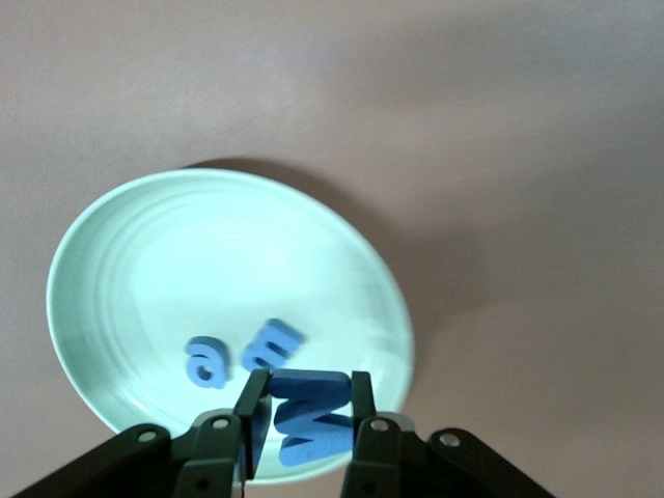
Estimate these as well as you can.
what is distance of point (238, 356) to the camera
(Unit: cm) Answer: 24.6cm
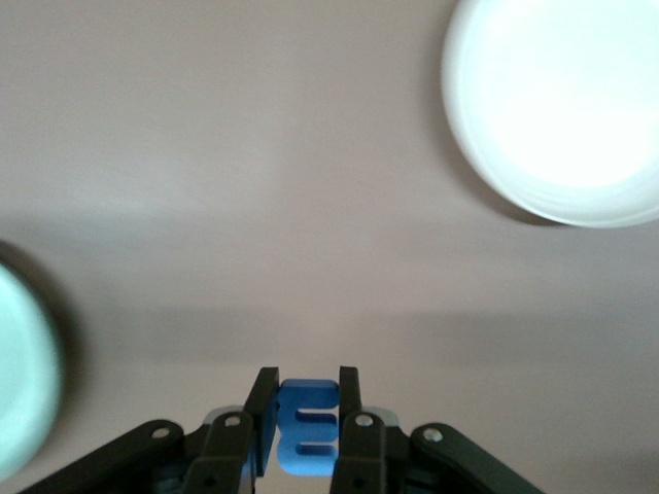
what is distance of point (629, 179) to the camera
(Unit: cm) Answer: 27.5cm
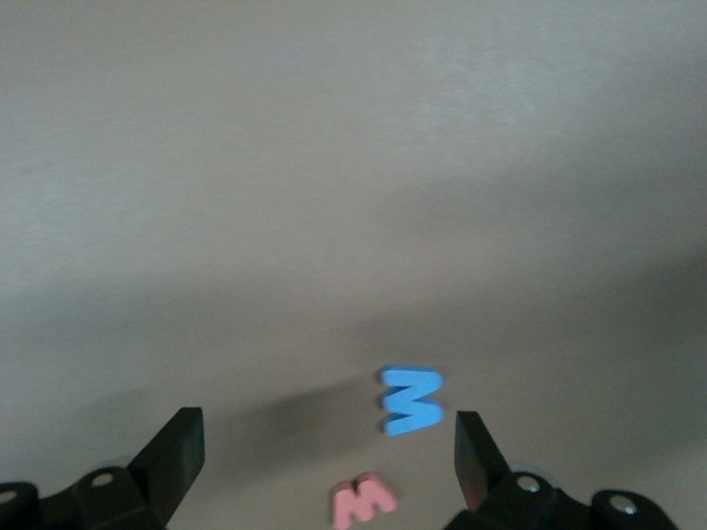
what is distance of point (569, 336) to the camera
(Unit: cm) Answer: 24.3cm
